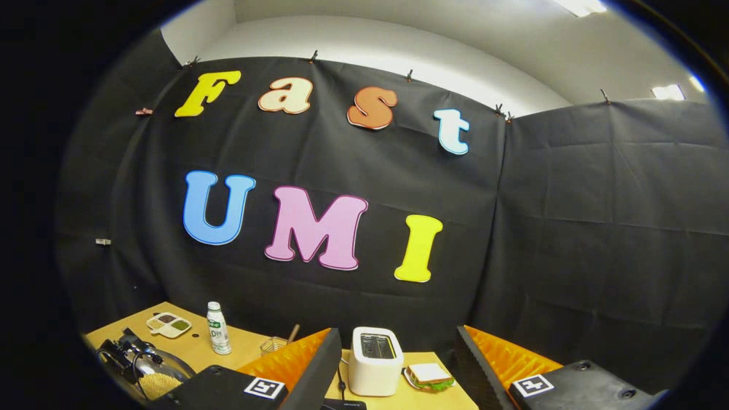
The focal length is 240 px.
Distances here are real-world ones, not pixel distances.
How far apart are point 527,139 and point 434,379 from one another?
1293 mm

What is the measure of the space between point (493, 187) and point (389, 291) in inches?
30.28

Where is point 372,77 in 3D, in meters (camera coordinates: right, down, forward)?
(0.013, -0.767, 1.065)

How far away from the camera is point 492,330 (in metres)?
0.781

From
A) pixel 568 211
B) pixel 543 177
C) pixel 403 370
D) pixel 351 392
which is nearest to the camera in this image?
pixel 351 392

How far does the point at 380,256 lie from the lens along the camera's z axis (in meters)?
0.910

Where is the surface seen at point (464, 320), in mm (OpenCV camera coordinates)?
(471, 633, 921)

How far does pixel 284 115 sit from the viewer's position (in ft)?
3.114

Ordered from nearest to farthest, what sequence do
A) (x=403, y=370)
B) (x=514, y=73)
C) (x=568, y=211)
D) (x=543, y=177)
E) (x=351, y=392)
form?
(x=351, y=392), (x=403, y=370), (x=568, y=211), (x=543, y=177), (x=514, y=73)

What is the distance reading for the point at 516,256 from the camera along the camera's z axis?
2.740ft

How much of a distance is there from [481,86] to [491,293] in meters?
1.527

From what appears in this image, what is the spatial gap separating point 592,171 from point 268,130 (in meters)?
1.399

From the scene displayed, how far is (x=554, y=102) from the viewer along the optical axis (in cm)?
150.4

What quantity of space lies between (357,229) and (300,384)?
84.8cm

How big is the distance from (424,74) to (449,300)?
1.499m

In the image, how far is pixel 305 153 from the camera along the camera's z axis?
937 mm

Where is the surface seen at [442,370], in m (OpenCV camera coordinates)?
(0.207, 0.537, 0.482)

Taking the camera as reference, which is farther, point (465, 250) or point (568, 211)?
point (465, 250)

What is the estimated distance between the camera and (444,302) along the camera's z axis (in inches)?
36.11

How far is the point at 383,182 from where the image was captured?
37.97 inches

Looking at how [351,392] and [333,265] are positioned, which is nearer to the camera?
[351,392]

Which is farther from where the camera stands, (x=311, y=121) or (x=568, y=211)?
(x=311, y=121)

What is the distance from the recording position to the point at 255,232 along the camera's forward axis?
0.853 m
